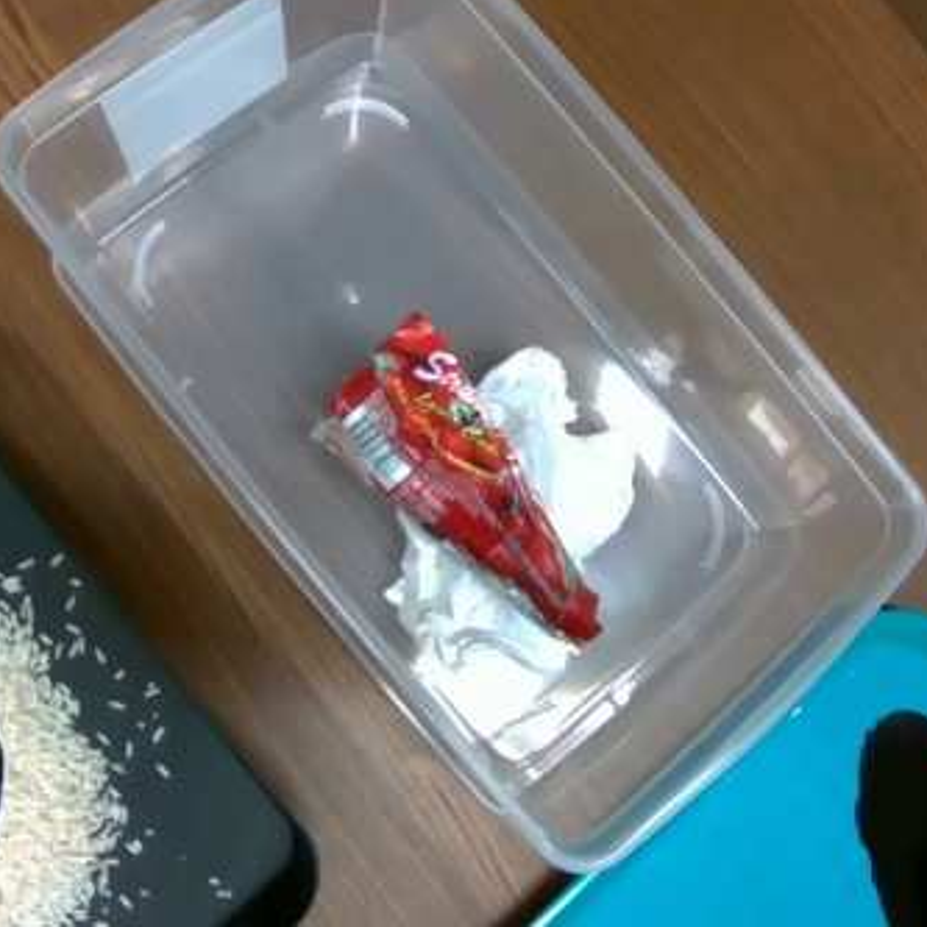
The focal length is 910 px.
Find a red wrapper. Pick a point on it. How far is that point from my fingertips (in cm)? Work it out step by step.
Where the fingertips would meet: pixel (427, 749), depth ~ 9.5 cm
Red wrapper: pixel (416, 435), depth ~ 33.7 cm
Forward = object depth - fingertip depth = 33.7 - 9.5 = 24.2 cm
Right of the fingertips ~ -0.7 cm
Down from the fingertips ~ -3.1 cm
Distance = sqrt(forward**2 + right**2 + down**2) = sqrt(24.2**2 + (-0.7)**2 + (-3.1)**2) = 24.4 cm
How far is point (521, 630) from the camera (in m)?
0.35
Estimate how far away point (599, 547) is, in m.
0.41
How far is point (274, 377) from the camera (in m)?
0.40
